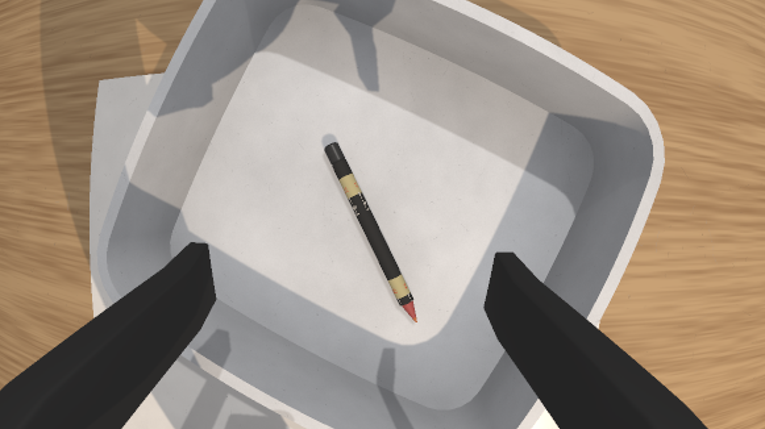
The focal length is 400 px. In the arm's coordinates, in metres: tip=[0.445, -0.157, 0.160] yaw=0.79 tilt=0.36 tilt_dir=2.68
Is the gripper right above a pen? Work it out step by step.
Pen: pixel (370, 228)
Going straight down, the gripper lands at: (374, 238)
Gap right in the image ≈ -0.003 m
Gap up in the image ≈ 0.006 m
Image right, in the arm's axes = (cos(yaw), sin(yaw)) = (cos(0.79), sin(0.79)) = (0.704, 0.710)
Image up, in the arm's axes = (-sin(yaw), cos(yaw)) = (-0.710, 0.704)
Move = gap right × image right + gap up × image up = -0.003 × (0.704, 0.710) + 0.006 × (-0.710, 0.704) = (-0.006, 0.002) m
New position = tip + move = (0.445, -0.157) + (-0.006, 0.002) = (0.439, -0.155) m
Length of the move = √((-0.006)² + 0.002²) = 0.006 m
Lined up (within 0.02 m)? 0.006 < 0.02, so yes
